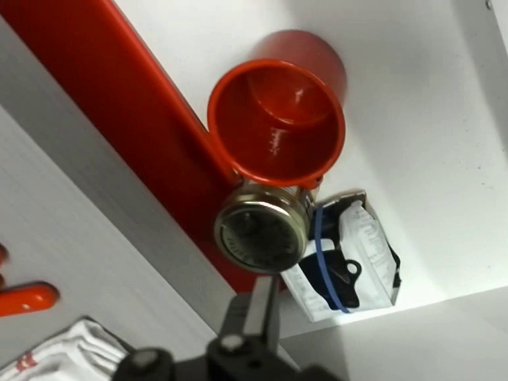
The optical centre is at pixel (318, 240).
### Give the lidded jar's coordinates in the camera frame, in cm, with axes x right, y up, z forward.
-4.3, 0.6, 37.0

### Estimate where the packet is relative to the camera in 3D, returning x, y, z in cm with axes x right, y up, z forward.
4.7, -1.6, 41.6

